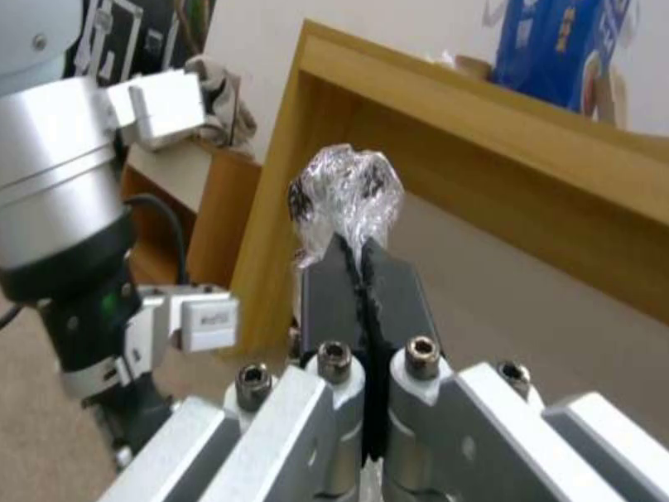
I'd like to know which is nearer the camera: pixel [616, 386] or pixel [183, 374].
Pixel [183, 374].
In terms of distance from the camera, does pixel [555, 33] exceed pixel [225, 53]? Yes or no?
No.
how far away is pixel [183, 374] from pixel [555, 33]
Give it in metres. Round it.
1.1 meters.
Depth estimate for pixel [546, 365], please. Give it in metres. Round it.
1.3 meters.
